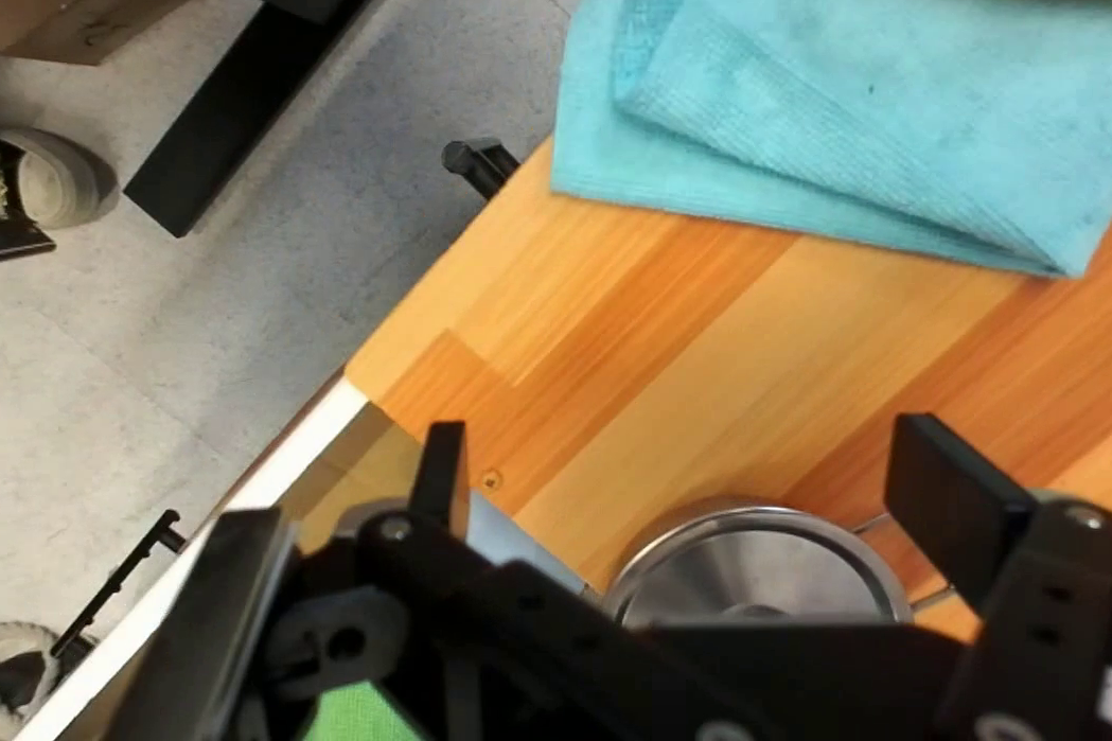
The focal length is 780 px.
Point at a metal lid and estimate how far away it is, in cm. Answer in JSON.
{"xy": [755, 559], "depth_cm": 24.2}
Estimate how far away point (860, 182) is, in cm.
21.2
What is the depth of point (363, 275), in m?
0.826
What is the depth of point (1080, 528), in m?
0.106
